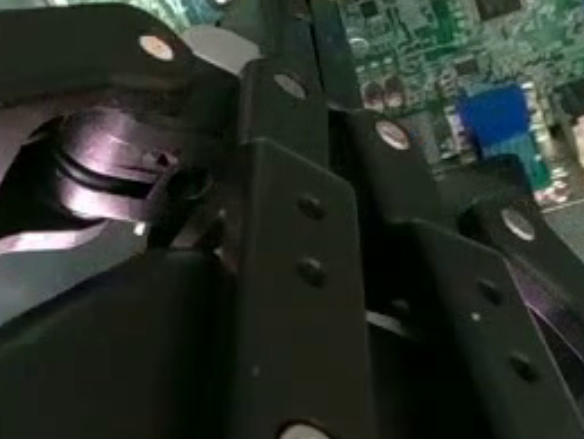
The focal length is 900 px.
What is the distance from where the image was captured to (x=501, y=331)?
0.092 metres

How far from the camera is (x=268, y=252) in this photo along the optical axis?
0.083m

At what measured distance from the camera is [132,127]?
4.22 inches

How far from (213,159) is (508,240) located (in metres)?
0.039

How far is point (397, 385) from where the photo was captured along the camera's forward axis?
89 mm

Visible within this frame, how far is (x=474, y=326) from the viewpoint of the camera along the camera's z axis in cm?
9.0

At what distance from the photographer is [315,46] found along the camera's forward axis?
14.7cm

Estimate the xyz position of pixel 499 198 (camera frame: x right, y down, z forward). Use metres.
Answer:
(0.028, -0.003, 0.128)

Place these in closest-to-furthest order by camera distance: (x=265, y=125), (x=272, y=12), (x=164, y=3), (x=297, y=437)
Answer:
1. (x=297, y=437)
2. (x=265, y=125)
3. (x=272, y=12)
4. (x=164, y=3)

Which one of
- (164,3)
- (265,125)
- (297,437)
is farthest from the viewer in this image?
(164,3)

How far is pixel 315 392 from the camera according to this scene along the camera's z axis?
7.2 cm

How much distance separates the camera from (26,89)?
0.302 ft

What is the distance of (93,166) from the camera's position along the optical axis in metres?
0.109

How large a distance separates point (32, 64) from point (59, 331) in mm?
35

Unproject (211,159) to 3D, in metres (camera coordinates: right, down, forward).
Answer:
(-0.010, -0.008, 0.112)

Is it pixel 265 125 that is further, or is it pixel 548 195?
pixel 548 195

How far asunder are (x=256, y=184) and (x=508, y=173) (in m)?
0.182

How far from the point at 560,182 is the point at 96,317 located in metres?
0.248

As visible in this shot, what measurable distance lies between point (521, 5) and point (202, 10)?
0.105 meters

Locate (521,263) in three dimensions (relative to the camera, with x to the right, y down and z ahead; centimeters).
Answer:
(2.8, 0.5, 11.6)

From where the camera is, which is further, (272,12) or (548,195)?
(548,195)

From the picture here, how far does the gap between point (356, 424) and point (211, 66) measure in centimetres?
6.8

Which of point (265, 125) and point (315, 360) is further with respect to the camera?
point (265, 125)
